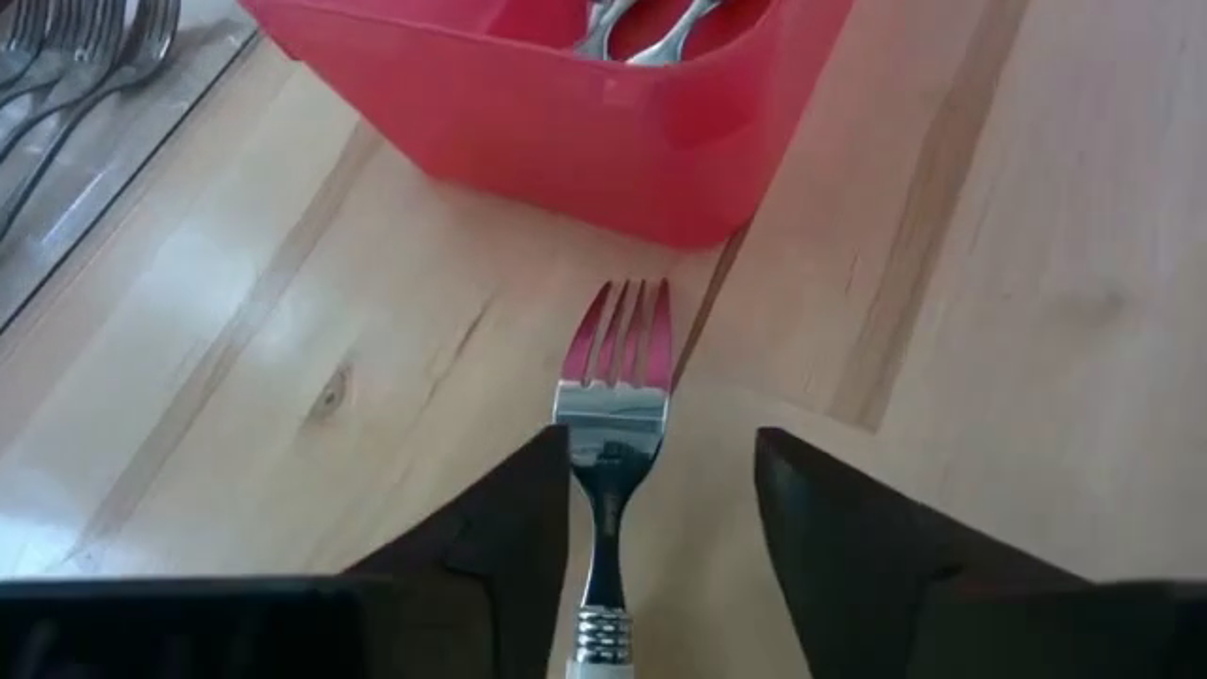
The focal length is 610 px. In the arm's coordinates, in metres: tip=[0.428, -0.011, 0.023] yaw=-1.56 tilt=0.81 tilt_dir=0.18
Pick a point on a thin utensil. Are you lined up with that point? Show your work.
Thin utensil: pixel (664, 49)
Going straight down, the gripper lands at: (678, 486)
Error right in the image ~ 0.004 m
Error up in the image ~ 0.118 m
Image right, in the arm's axes = (cos(yaw), sin(yaw)) = (cos(-1.56), sin(-1.56)) = (0.011, -1.000)
Image up, in the arm's axes = (-sin(yaw), cos(yaw)) = (1.000, 0.011)
Move = error right * image right + error up * image up = 0.004 * (0.011, -1.000) + 0.118 * (1.000, 0.011) = (0.118, -0.003) m
Target = tip + move = (0.428, -0.011) + (0.118, -0.003) = (0.546, -0.014) m
Length of the move = sqrt(0.118**2 + (-0.003)**2) = 0.118 m
Lined up (within 0.02 m)? 0.118 >= 0.02, so no
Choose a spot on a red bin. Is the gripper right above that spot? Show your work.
Red bin: pixel (634, 148)
Going straight down, the gripper lands at: (678, 486)
Error right in the image ~ -0.001 m
Error up in the image ~ 0.056 m
Image right, in the arm's axes = (cos(yaw), sin(yaw)) = (cos(-1.56), sin(-1.56)) = (0.011, -1.000)
Image up, in the arm's axes = (-sin(yaw), cos(yaw)) = (1.000, 0.011)
Move = error right * image right + error up * image up = -0.001 * (0.011, -1.000) + 0.056 * (1.000, 0.011) = (0.056, 0.002) m
Target = tip + move = (0.428, -0.011) + (0.056, 0.002) = (0.484, -0.009) m
Length of the move = sqrt(0.056**2 + 0.002**2) = 0.056 m
Lined up (within 0.02 m)? 0.056 >= 0.02, so no
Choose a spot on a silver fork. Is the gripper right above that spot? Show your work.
Silver fork: pixel (144, 29)
Going straight down, the gripper lands at: (678, 486)
Error right in the image ~ -0.201 m
Error up in the image ~ 0.187 m
Image right, in the arm's axes = (cos(yaw), sin(yaw)) = (cos(-1.56), sin(-1.56)) = (0.011, -1.000)
Image up, in the arm's axes = (-sin(yaw), cos(yaw)) = (1.000, 0.011)
Move = error right * image right + error up * image up = -0.201 * (0.011, -1.000) + 0.187 * (1.000, 0.011) = (0.185, 0.203) m
Target = tip + move = (0.428, -0.011) + (0.185, 0.203) = (0.613, 0.192) m
Length of the move = sqrt(0.185**2 + 0.203**2) = 0.275 m
Lined up (within 0.02 m)? 0.275 >= 0.02, so no
